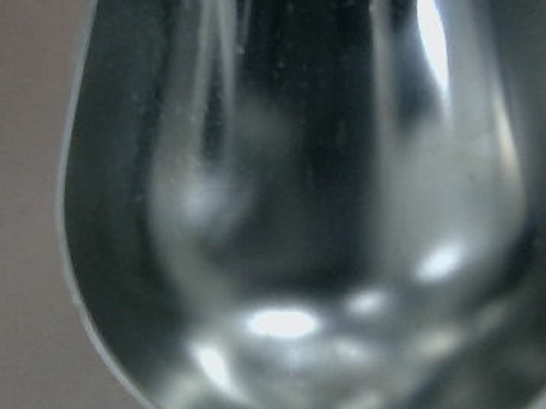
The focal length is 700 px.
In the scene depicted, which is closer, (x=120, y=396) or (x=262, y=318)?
(x=262, y=318)

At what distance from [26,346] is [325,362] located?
248 millimetres

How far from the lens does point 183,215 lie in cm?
12.4

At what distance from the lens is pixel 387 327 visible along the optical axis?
0.119 m

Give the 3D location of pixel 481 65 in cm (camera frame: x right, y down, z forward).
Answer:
(3.7, -2.5, 12.7)

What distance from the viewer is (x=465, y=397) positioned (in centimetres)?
11.5

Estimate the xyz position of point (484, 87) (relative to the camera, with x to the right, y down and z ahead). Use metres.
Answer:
(0.038, -0.021, 0.127)

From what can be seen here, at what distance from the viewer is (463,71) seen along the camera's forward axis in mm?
126

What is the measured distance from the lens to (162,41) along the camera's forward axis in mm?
128

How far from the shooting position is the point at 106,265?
0.124 meters

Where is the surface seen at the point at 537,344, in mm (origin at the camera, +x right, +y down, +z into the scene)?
(47, 25, 121)

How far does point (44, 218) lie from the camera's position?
31.3 centimetres

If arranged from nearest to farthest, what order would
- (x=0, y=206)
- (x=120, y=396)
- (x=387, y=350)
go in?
(x=387, y=350) → (x=0, y=206) → (x=120, y=396)

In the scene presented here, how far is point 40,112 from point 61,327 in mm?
101

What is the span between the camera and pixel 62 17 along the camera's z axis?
11.55 inches

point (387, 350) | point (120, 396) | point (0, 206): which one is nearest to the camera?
point (387, 350)

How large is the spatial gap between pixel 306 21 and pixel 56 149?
20.8cm

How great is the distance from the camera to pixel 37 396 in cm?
33.4

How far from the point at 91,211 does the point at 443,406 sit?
0.229 ft

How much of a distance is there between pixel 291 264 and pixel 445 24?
1.99 inches

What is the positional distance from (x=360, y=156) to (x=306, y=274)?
0.023 metres

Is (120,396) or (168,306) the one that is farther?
(120,396)

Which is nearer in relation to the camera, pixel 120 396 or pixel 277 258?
pixel 277 258
